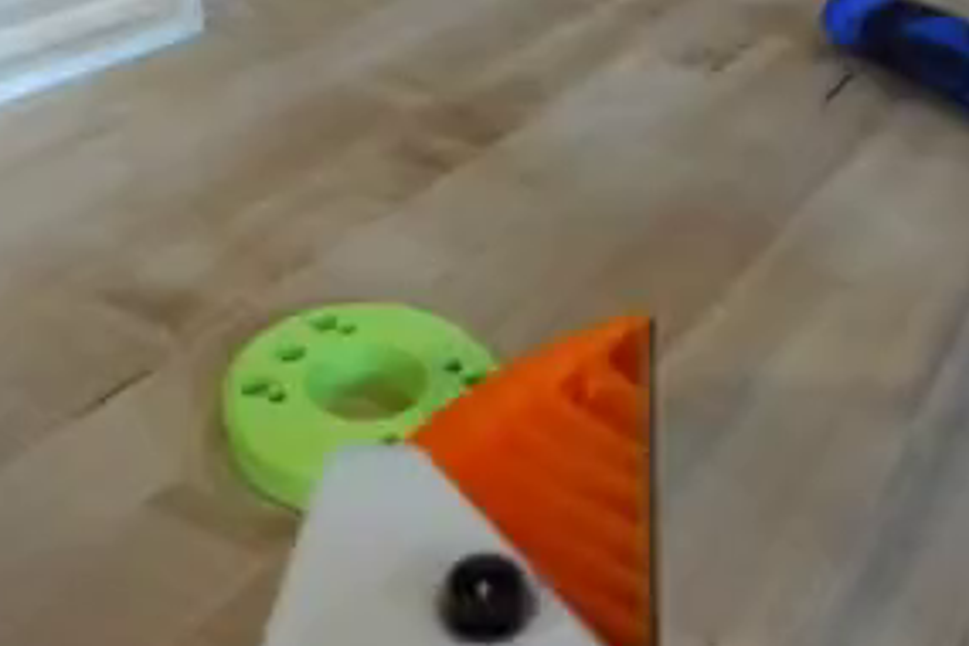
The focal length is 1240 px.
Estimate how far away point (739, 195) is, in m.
0.576
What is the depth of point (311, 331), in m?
0.420
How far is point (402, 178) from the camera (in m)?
0.551
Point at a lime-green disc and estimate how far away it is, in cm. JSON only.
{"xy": [345, 375], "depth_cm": 41.7}
